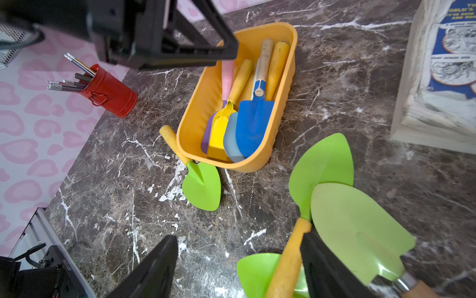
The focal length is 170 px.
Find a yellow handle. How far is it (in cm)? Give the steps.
Pixel: (166, 130)
Opposite edges: (162, 126), (188, 162)
Apparent size = √((188 − 162)² + (162 − 126)²) = 44 px
Physical size ≈ 9.4 cm
Distance from the camera = focal length × physical size ÷ apparent size = 170 × 9.4 ÷ 44 = 36.3 cm
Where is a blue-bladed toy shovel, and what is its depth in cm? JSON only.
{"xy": [255, 110], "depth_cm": 26.7}
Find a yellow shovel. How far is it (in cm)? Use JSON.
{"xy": [215, 152], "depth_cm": 30.1}
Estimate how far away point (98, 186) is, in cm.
44.8
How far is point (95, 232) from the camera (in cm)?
38.3
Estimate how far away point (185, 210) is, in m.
0.301
